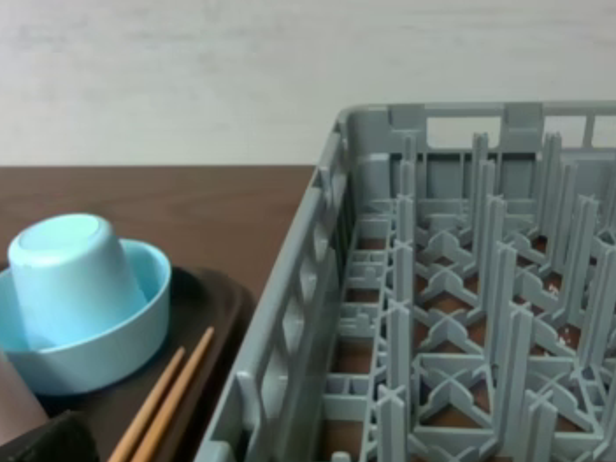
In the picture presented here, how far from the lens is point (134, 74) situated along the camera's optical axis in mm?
601

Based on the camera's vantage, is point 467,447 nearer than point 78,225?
Yes

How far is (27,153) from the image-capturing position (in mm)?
673

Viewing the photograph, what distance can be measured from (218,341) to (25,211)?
0.310 m

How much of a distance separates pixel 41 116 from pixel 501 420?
22.82 inches

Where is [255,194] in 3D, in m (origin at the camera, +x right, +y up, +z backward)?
(-0.049, 0.035, -0.565)

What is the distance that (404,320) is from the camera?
0.849 feet

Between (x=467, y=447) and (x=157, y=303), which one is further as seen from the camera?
(x=157, y=303)

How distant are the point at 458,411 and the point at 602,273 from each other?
10.7 cm

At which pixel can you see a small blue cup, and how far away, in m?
(71, 266), 0.319 m

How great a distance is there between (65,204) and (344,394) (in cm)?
39.3

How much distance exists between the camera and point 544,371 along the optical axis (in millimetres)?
305

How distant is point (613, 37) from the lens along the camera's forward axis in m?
0.490

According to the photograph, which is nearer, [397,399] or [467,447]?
[397,399]

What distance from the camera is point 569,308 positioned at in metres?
0.350

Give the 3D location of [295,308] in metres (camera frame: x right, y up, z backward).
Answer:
(-0.005, -0.037, -0.271)

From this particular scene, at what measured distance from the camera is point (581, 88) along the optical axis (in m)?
0.515

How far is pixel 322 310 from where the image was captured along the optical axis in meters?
0.315
